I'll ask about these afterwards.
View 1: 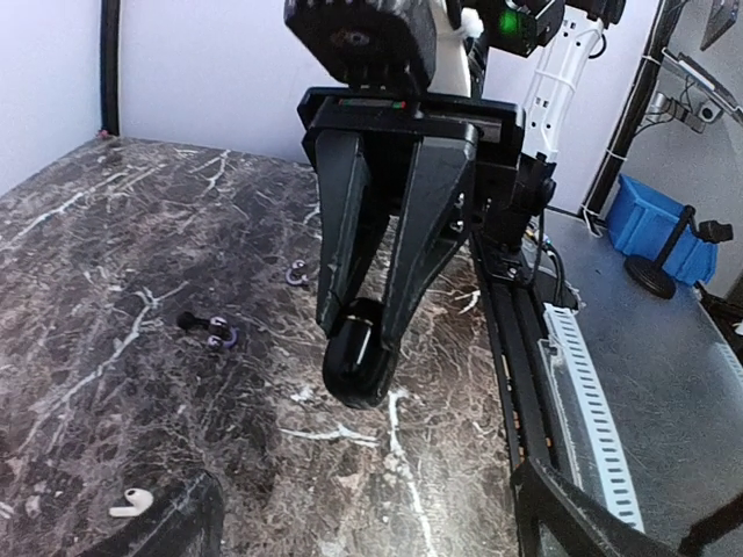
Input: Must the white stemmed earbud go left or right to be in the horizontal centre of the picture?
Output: right
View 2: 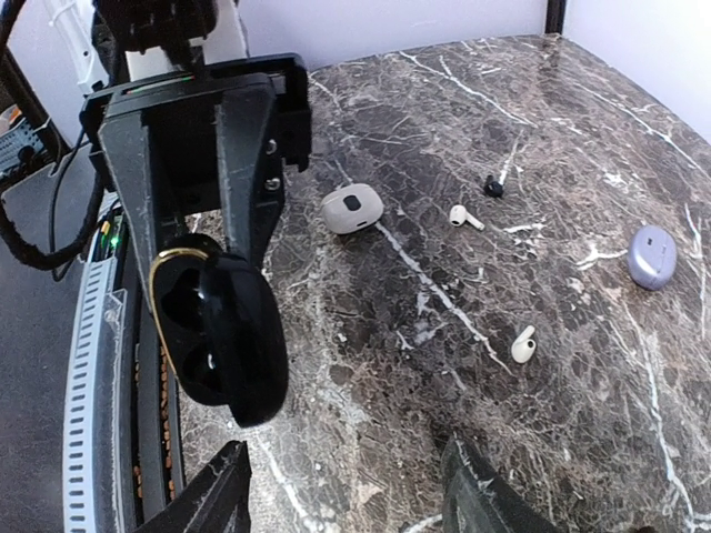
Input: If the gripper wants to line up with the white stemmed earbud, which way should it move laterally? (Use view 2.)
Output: right
